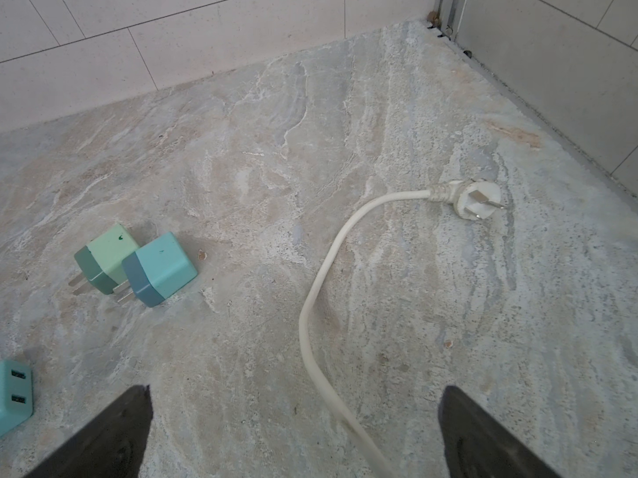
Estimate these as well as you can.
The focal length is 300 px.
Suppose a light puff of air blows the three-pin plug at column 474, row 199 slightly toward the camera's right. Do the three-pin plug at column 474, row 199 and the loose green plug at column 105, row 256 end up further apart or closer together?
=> further apart
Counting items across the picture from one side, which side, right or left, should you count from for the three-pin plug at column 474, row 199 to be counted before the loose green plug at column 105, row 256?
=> right
